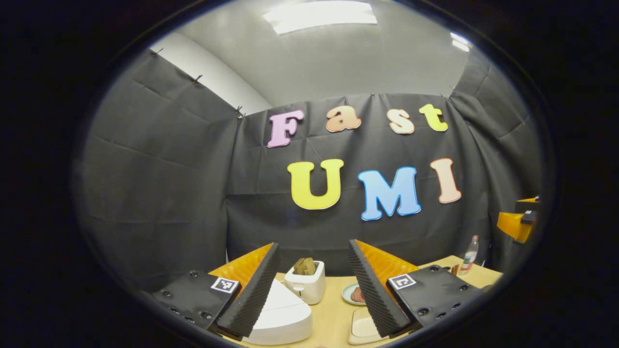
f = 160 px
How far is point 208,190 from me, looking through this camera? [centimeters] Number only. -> 94.1
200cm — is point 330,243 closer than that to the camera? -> yes
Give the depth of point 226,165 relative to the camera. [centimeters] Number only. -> 115.0
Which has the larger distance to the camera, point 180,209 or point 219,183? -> point 219,183
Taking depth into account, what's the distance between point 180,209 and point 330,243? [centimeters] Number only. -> 95.2
